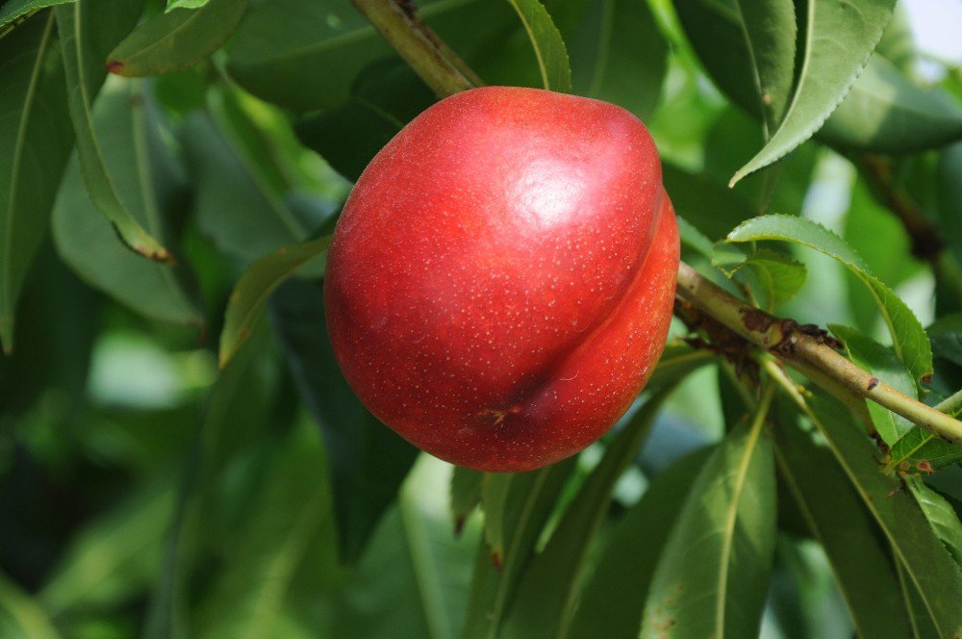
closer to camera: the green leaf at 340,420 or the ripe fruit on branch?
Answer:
The ripe fruit on branch.
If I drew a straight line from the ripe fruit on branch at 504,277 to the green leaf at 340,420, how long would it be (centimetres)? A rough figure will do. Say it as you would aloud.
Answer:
Twelve centimetres.
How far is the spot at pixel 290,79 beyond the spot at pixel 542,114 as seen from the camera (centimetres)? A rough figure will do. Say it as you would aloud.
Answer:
Nine centimetres.
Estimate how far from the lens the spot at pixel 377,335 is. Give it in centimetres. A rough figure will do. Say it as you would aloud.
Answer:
Twenty-five centimetres.
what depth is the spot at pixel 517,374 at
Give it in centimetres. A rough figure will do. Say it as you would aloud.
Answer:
Twenty-four centimetres.
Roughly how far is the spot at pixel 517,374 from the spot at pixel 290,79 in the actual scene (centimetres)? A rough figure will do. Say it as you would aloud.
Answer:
Thirteen centimetres.
